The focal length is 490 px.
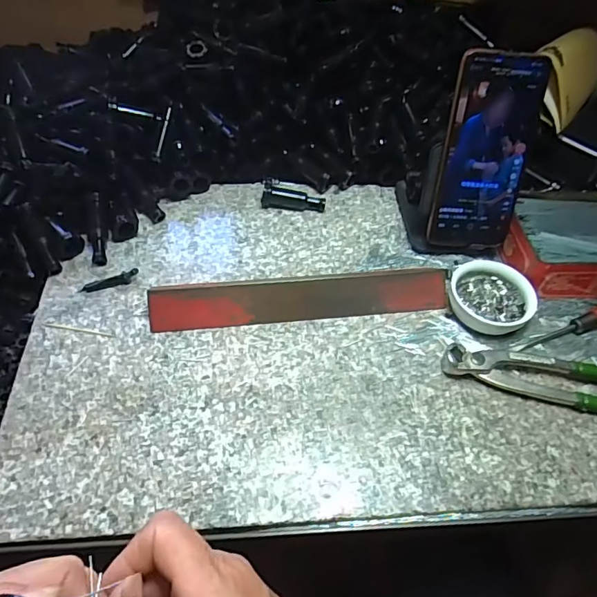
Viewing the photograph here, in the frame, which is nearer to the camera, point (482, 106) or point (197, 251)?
point (482, 106)

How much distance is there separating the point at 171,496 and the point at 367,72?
49.1 centimetres

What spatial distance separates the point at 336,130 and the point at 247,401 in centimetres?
32.4

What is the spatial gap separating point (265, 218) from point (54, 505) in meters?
0.318

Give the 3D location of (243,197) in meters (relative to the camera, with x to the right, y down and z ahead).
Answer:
(-0.060, -0.110, 0.533)

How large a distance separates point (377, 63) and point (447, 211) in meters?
0.225

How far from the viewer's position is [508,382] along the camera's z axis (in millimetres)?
395

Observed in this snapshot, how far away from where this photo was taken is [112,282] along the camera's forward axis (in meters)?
0.443

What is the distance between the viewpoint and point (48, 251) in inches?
17.47

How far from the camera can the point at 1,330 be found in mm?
417

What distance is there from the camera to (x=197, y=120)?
1.751ft

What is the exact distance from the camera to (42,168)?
1.512ft

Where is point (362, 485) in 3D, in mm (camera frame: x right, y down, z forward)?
(45, 131, 343)

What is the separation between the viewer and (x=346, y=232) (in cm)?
50.9

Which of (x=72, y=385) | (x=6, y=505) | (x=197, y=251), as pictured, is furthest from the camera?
(x=197, y=251)

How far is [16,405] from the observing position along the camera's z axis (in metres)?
0.366

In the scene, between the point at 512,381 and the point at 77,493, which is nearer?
the point at 77,493

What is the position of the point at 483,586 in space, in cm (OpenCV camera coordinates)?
(21.0, 32.8, 55.5)

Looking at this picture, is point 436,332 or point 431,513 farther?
point 436,332

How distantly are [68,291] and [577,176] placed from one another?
0.537 m

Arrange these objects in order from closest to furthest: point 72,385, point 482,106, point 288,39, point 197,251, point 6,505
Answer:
point 6,505, point 72,385, point 482,106, point 197,251, point 288,39

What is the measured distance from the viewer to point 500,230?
0.472 metres

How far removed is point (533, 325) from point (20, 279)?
1.525 feet
